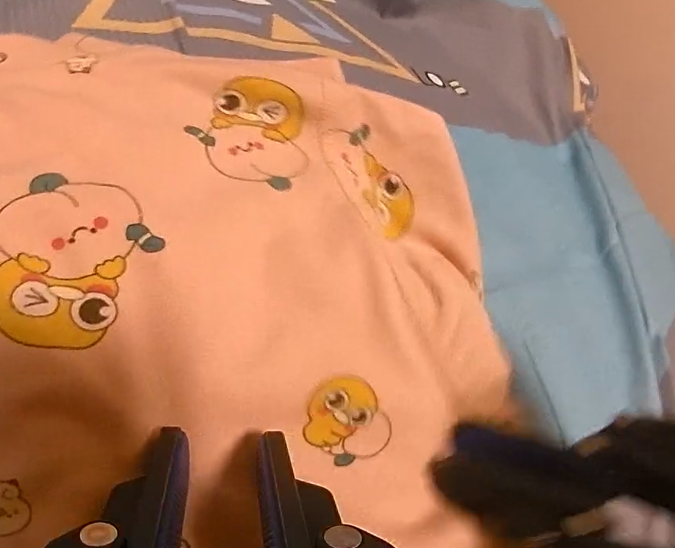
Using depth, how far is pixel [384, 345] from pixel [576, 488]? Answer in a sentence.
It comes to 81 mm.
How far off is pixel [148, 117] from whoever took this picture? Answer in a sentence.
I'd say 139 mm.
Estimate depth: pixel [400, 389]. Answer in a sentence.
I'd estimate 149 mm.
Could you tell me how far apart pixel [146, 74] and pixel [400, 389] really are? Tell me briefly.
Looks like 135 mm.
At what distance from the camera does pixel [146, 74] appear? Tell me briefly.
Around 147 mm.
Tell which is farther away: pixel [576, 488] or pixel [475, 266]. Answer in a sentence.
Pixel [475, 266] is deeper.
